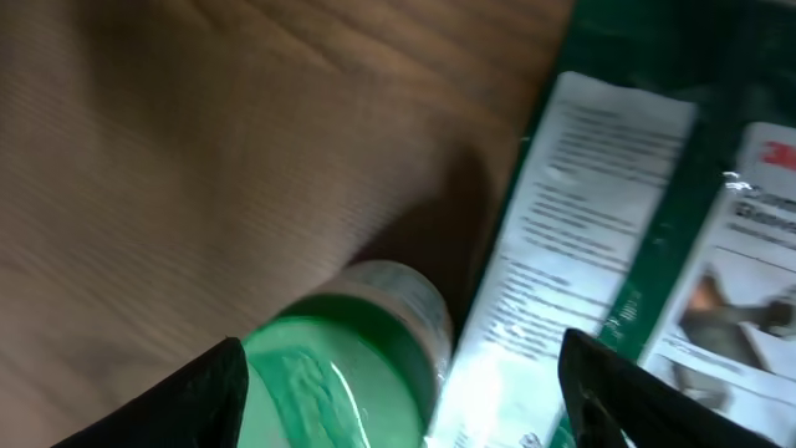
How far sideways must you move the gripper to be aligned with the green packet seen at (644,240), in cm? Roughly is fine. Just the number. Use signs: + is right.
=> 9
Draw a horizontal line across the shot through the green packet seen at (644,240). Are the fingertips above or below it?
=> below
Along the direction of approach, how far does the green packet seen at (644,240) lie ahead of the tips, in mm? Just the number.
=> 64
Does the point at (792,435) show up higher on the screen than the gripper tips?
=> no
